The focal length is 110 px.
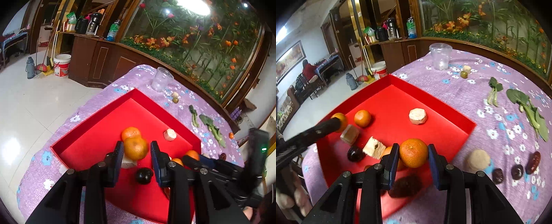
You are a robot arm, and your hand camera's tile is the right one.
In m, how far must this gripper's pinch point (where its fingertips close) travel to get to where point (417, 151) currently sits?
0.026

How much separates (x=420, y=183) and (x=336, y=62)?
12.628 feet

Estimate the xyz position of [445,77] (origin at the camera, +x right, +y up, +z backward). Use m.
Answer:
(0.098, 0.125, -0.289)

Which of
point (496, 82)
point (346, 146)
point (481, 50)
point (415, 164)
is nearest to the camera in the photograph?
point (415, 164)

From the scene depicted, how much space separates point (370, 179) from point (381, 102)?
0.192 metres

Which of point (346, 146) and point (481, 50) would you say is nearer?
point (346, 146)

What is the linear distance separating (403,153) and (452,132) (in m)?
0.103

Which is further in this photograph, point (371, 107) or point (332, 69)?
point (332, 69)

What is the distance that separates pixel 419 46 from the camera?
1.164 metres

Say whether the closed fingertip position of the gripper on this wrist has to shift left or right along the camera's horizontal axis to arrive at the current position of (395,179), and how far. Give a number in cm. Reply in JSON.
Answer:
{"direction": "left", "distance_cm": 2.4}

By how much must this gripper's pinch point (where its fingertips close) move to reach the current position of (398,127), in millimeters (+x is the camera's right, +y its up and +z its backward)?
(-26, 22, -59)

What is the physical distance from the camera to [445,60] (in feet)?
0.976

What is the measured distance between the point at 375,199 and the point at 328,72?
4.051 meters

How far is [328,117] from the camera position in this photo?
185 millimetres

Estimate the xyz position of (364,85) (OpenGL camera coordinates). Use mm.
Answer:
(-949, 666, -1865)

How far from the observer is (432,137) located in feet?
0.556

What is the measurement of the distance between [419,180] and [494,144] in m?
0.144

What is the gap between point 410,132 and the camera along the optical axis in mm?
179

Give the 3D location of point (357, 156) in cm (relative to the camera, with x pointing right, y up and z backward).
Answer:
(-8.6, -5.8, -14.2)

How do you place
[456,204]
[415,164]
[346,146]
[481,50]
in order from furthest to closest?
[481,50]
[346,146]
[415,164]
[456,204]

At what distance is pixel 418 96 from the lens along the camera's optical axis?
215 millimetres

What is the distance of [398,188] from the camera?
107mm

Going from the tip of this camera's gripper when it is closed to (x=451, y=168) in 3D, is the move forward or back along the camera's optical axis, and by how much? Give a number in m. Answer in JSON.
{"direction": "back", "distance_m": 0.055}

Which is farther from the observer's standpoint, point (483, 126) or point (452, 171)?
point (483, 126)

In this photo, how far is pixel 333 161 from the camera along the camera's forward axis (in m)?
0.149

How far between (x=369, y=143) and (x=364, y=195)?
0.317ft

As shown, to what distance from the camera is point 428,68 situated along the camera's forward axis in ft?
1.088
